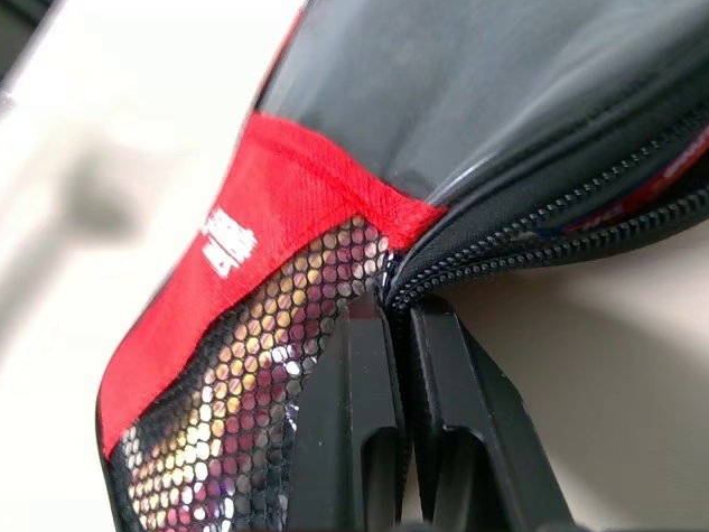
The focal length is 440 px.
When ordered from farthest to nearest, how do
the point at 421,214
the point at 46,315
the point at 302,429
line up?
the point at 46,315 → the point at 421,214 → the point at 302,429

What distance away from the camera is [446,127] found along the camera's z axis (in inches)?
3.98

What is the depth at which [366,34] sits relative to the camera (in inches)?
4.86

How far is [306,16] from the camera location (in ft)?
0.494

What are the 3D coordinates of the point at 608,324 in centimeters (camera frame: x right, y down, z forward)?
(5.2, 1.2, 9.0)

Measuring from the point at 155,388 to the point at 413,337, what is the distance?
0.282 feet

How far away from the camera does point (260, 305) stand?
0.112 meters

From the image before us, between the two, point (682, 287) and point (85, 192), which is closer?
point (682, 287)

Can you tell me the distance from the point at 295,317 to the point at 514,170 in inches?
2.32

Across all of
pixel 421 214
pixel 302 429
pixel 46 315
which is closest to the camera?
pixel 302 429

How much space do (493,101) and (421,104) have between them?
0.019 metres

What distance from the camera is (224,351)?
11.4 centimetres

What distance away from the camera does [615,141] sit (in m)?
0.069

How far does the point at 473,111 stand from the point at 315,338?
0.062 m

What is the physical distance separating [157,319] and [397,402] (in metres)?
0.102

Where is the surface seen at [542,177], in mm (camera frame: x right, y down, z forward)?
(31, -14, 72)

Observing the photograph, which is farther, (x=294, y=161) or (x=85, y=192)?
(x=85, y=192)

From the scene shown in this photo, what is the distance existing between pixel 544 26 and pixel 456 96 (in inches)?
0.88

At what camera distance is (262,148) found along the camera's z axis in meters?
0.128

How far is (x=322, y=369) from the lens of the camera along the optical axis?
71mm

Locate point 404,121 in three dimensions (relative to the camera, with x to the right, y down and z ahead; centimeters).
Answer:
(1.2, -3.6, 10.9)

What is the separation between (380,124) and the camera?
113 mm
